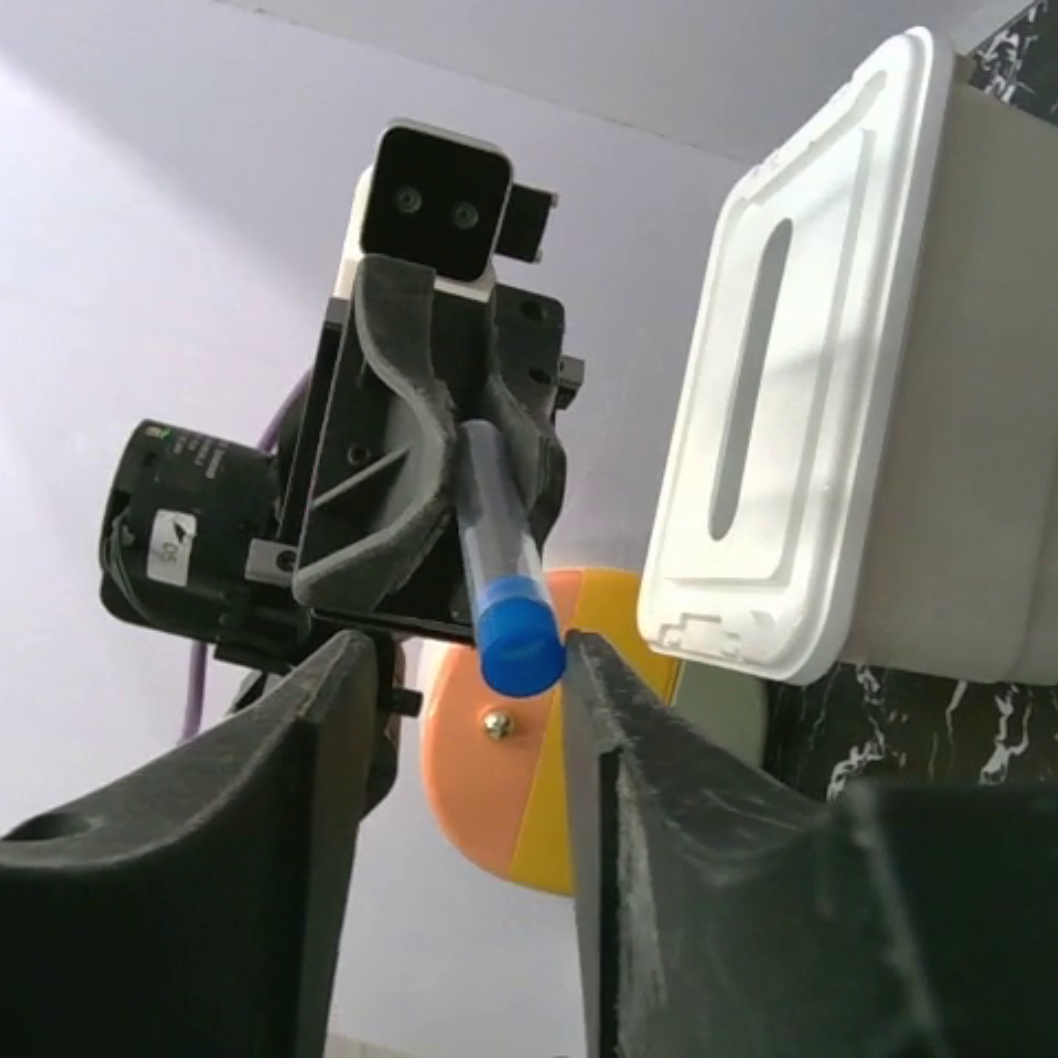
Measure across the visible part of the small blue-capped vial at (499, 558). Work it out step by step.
Actual size ~ 1.2 cm
Edge pixels: (466, 567), (535, 549)
Apparent size = sqrt((535 - 466)**2 + (567 - 549)**2) = 71 px
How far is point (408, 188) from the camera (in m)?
0.290
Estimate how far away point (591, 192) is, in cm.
89.1
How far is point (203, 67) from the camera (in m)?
0.832
